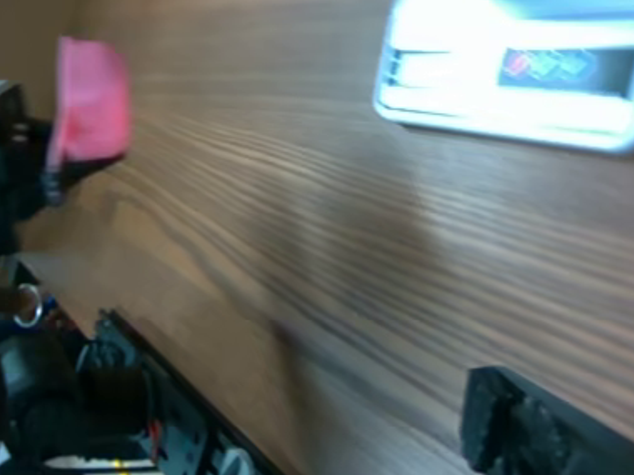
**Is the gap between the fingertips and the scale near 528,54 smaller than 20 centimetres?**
No.

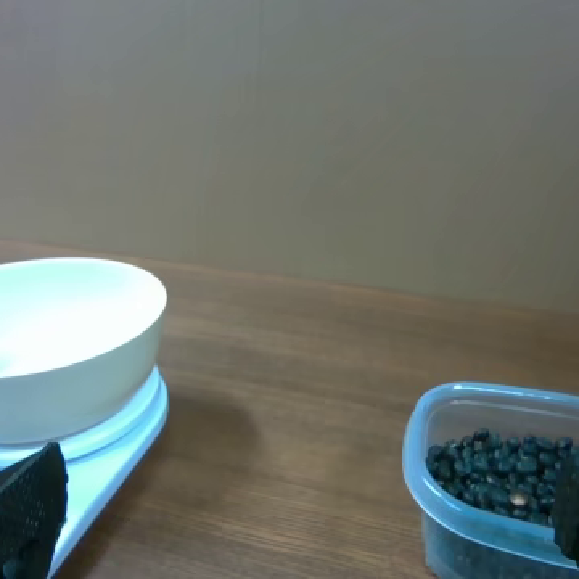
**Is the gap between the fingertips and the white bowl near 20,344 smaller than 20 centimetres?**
No.

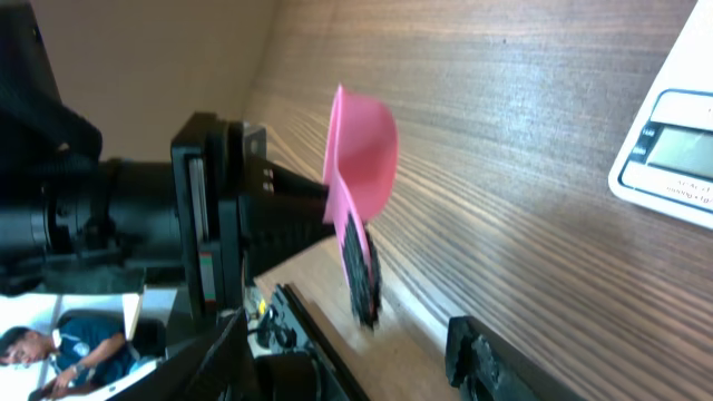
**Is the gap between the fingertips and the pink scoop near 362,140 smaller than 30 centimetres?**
Yes.

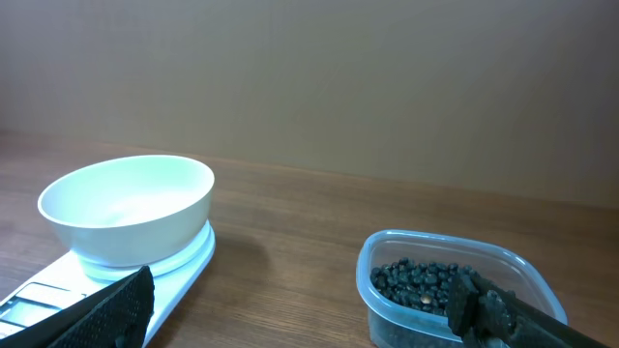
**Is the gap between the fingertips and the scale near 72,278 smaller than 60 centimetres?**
Yes.

